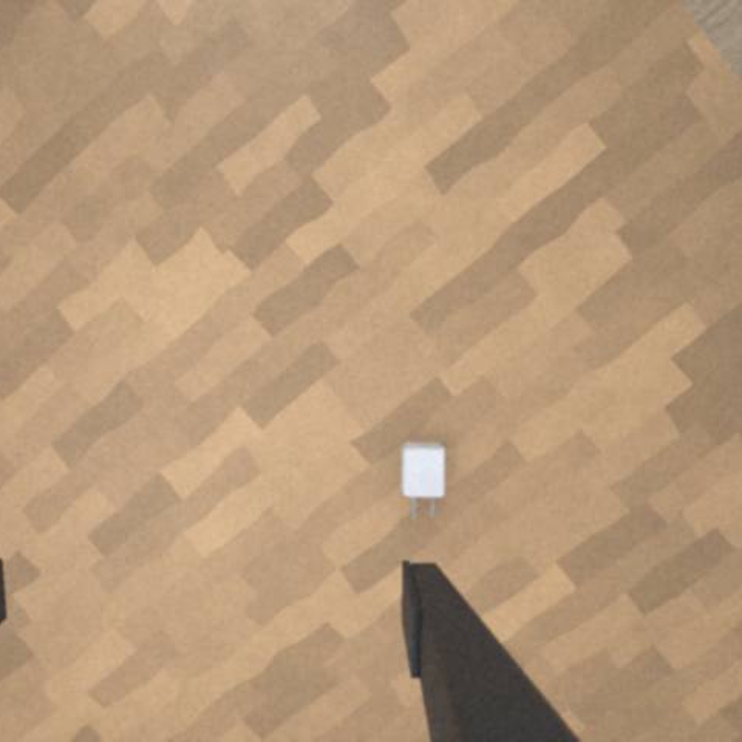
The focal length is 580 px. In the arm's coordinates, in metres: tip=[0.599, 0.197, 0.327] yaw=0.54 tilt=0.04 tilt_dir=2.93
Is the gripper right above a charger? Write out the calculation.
Charger: pixel (422, 472)
Going straight down, the gripper lands at: (324, 387)
Offset right in the image ≈ 0.067 m
Offset up in the image ≈ -0.055 m
Image right, in the arm's axes = (cos(yaw), sin(yaw)) = (cos(0.54), sin(0.54)) = (0.858, 0.514)
Image up, in the arm's axes = (-sin(yaw), cos(yaw)) = (-0.514, 0.858)
Move = offset right · image right + offset up · image up = 0.067 · (0.858, 0.514) + (-0.055) · (-0.514, 0.858) = (0.086, -0.013) m
Target = tip + move = (0.599, 0.197) + (0.086, -0.013) = (0.685, 0.184) m
Distance to move = √(0.086² + (-0.013)²) = 0.087 m
Lined up (within 0.02 m)? 0.087 ≥ 0.02, so no
